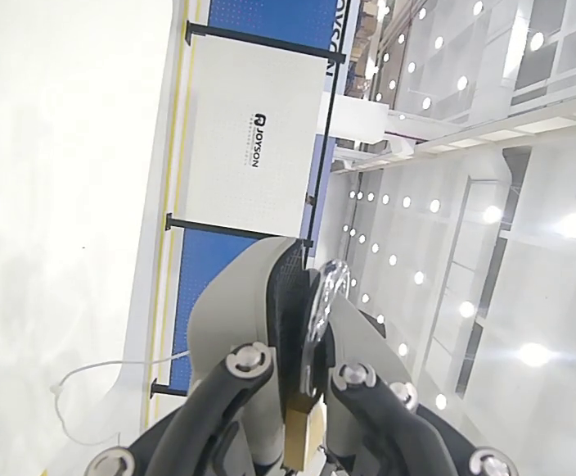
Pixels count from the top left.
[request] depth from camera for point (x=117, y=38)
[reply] 42.6cm.
